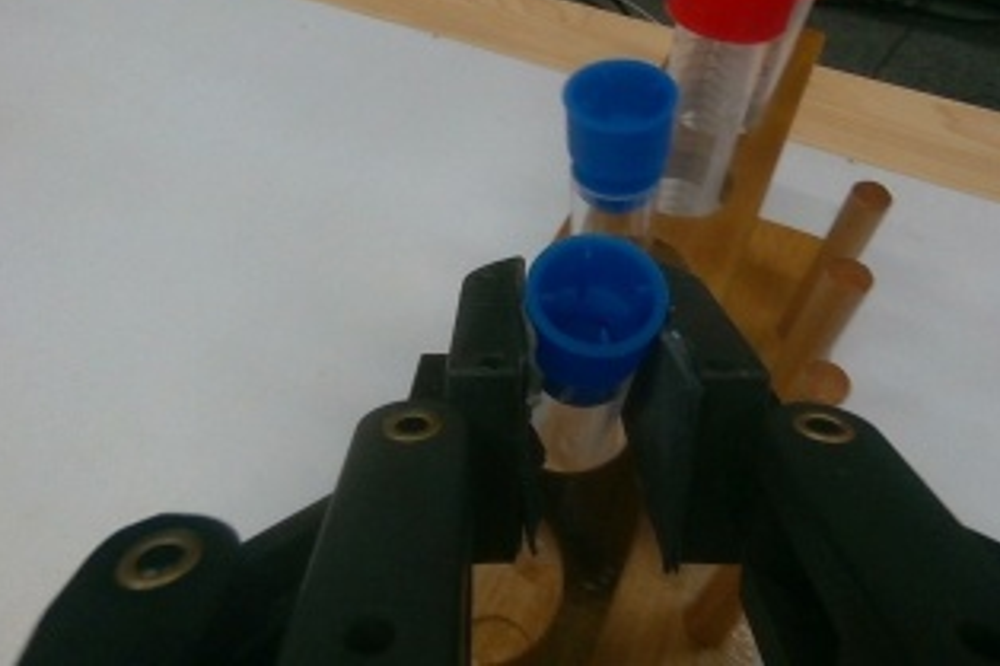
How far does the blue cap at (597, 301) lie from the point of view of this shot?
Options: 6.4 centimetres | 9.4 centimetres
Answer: 9.4 centimetres
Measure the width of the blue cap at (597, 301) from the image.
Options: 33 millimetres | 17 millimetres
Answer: 17 millimetres
